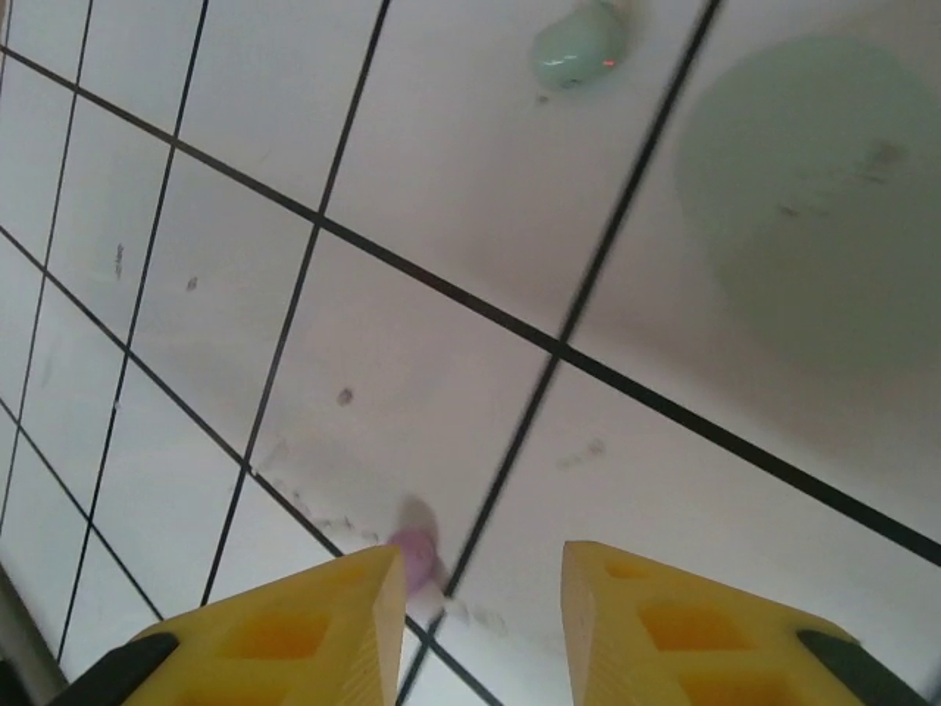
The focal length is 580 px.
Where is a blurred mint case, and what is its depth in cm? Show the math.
Position in the image: (824, 191)
Edges: (808, 36), (808, 361)
Span in the image = 361 - 36 = 325 px
Physical span ≈ 6.7 cm
Depth = focal length · physical span / span in the image = 580 · 6.7 / 325 = 12.0 cm
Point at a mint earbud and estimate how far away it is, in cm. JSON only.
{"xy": [581, 41], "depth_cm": 14.0}
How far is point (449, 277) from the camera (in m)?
0.17
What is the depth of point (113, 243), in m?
0.28
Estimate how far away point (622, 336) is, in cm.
14.2
